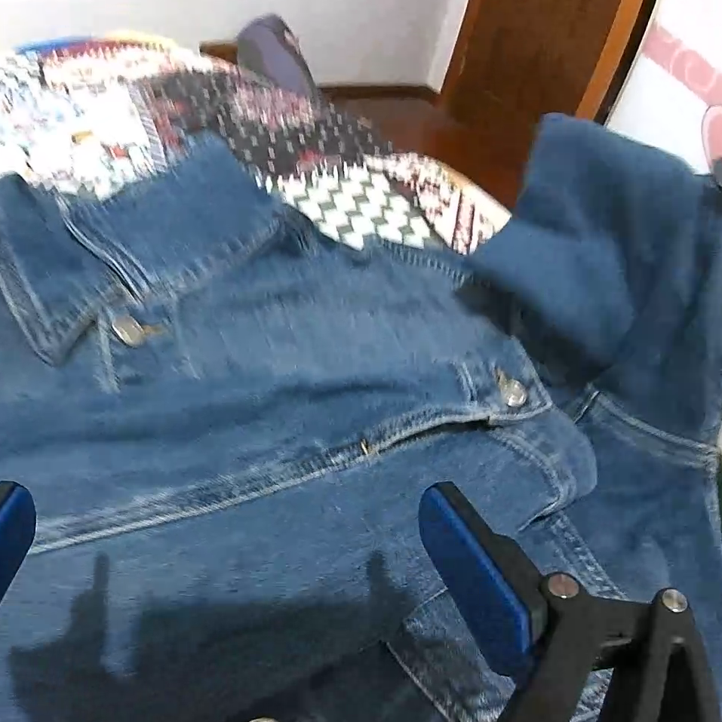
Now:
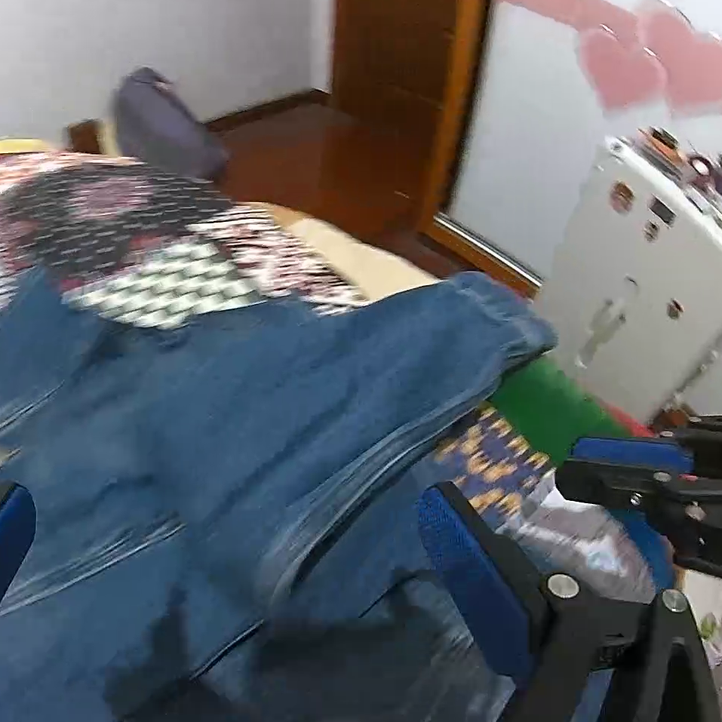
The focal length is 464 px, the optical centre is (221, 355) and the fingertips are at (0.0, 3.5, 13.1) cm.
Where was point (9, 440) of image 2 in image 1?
[156, 313]
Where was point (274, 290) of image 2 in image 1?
[454, 242]
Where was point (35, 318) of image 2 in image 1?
[211, 184]
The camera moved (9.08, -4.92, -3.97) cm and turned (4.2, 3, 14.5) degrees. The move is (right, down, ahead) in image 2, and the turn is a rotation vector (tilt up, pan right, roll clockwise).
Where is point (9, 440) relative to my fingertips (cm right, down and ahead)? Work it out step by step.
Match in image 1: (156, 313)
Lens distortion: too large to triangulate
Estimated depth ≈ 28.2 cm
Right of the camera ≈ -14.1 cm
Down from the camera ≈ 5.6 cm
From the fingertips = (right, down, depth) - fingertips = (-14.1, 5.6, 28.2) - (0.0, 3.5, 13.1) = (-14.1, 2.1, 15.1) cm
Would closing now pinch that exact spot? no
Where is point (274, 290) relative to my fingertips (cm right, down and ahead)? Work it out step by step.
Match in image 1: (454, 242)
Lens distortion: too large to triangulate
Estimated depth ≈ 36.1 cm
Right of the camera ≈ 4.2 cm
Down from the camera ≈ -5.2 cm
From the fingertips = (right, down, depth) - fingertips = (4.2, -5.2, 36.1) - (0.0, 3.5, 13.1) = (4.2, -8.7, 23.0) cm
Would closing now pinch that exact spot? no
